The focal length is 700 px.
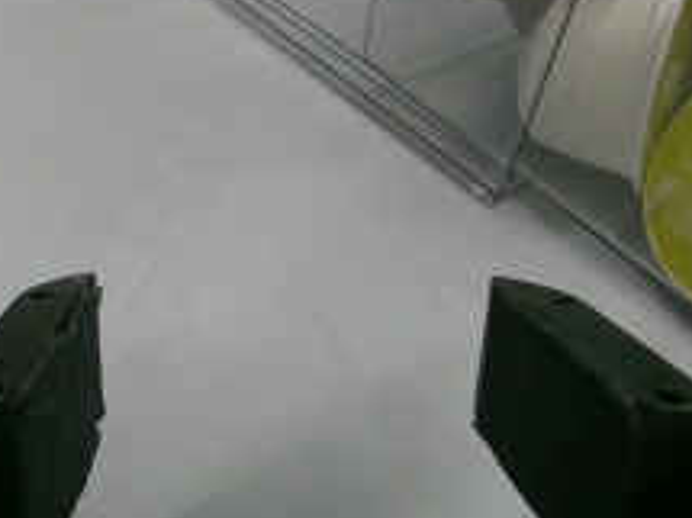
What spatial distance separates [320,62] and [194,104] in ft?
0.135

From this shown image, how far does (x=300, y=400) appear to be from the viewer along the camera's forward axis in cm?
14.1

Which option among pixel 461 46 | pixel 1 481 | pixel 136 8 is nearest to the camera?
pixel 1 481

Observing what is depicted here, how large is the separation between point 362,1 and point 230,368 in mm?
120

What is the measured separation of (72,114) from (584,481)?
0.560ft

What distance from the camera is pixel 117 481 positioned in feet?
0.401

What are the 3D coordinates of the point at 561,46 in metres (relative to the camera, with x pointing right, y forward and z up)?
(0.045, 0.160, 0.045)

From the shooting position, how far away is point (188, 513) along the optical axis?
12.1 cm

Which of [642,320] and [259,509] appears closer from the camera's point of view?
[259,509]

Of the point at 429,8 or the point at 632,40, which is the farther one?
the point at 429,8

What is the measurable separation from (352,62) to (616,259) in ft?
0.290

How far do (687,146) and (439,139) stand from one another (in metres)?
0.057

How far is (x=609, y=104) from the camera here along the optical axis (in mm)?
159

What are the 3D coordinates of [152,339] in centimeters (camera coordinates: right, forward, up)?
(-4.1, 14.5, -1.7)

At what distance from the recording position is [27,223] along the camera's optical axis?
0.163 metres

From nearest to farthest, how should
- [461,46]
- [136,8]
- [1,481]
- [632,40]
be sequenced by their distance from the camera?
[1,481], [632,40], [461,46], [136,8]

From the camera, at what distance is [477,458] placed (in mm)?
138

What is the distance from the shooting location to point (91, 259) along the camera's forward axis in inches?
6.24

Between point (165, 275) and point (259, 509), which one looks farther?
point (165, 275)

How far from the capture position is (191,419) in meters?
0.134

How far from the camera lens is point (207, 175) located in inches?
7.26

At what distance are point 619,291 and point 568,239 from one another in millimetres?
18

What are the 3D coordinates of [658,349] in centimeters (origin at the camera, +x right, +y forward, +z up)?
(6.6, 16.4, -2.0)
